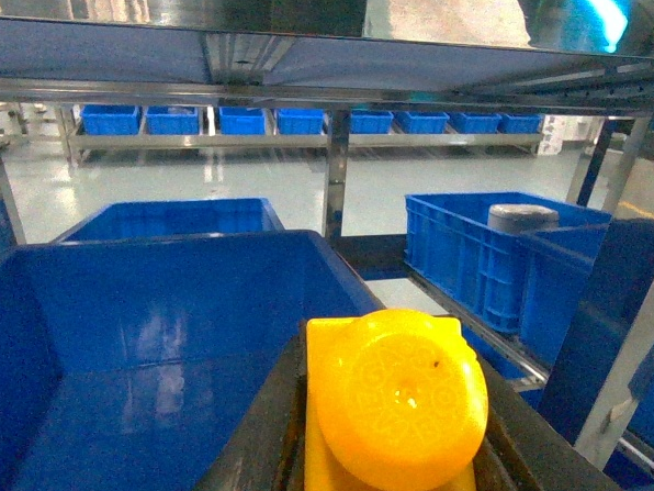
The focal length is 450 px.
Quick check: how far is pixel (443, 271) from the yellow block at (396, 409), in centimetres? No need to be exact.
My estimate is 85 cm.
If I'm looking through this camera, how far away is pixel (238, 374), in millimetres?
555 mm.
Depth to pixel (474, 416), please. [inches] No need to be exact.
Close to 3 in.
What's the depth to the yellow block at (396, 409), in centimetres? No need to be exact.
The camera is 6 cm from the yellow block at (396, 409).
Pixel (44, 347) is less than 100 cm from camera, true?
yes
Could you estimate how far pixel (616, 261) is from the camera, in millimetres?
I'd say 245 mm.
